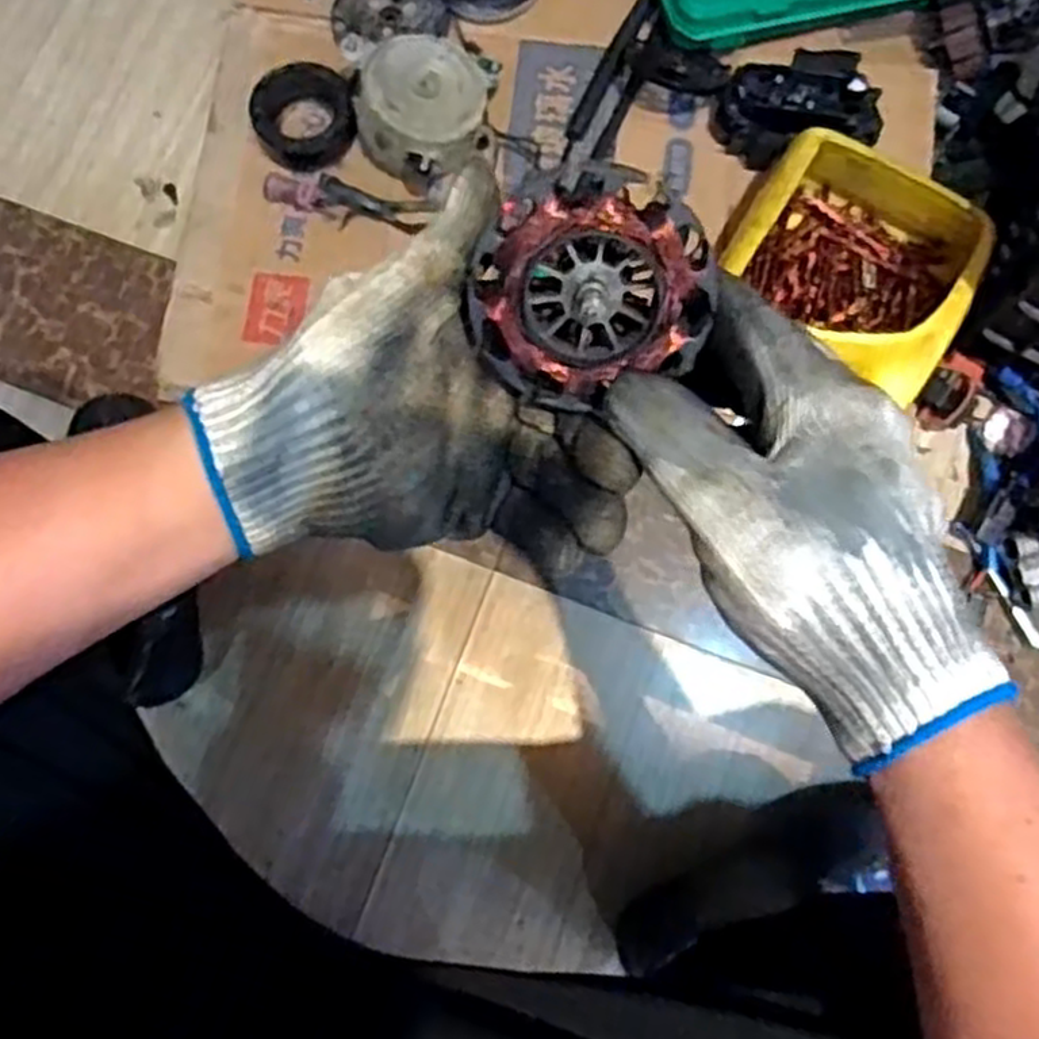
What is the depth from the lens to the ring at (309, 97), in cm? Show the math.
Edges: (302, 62), (302, 173)
True span parallel to the image plane ≈ 9.7 cm
Span in pixels = 173 - 62 = 111 px
Focal length ≈ 960 px
Depth = focal length * true span / span in pixels = 960 * 9.7 / 111 = 83.9 cm
